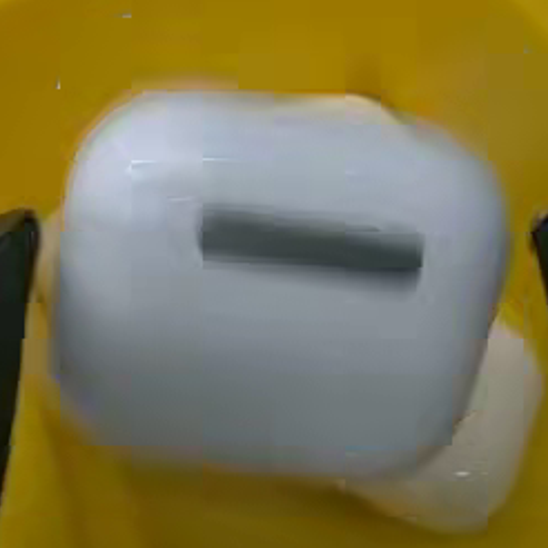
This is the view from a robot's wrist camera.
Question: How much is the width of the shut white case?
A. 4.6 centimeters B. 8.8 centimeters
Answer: A

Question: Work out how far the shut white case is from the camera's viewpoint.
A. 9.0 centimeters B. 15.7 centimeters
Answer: A

